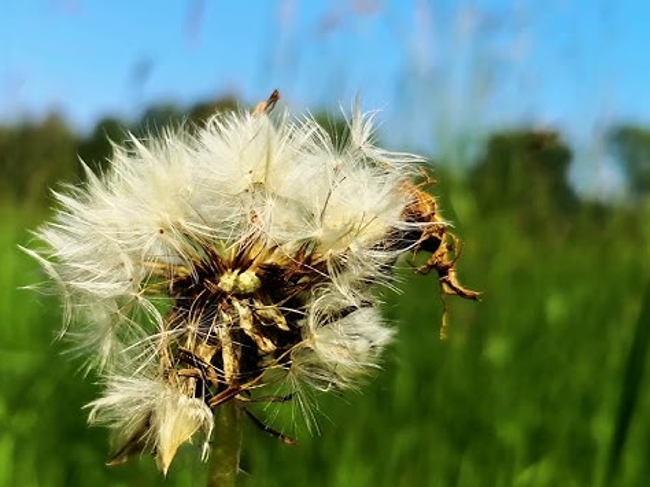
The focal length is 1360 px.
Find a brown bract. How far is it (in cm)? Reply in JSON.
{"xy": [436, 246], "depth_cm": 13.8}
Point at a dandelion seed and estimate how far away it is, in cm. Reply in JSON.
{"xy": [237, 270], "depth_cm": 13.6}
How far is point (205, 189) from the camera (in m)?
0.146
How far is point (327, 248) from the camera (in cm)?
13.7
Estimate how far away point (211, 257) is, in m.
0.138
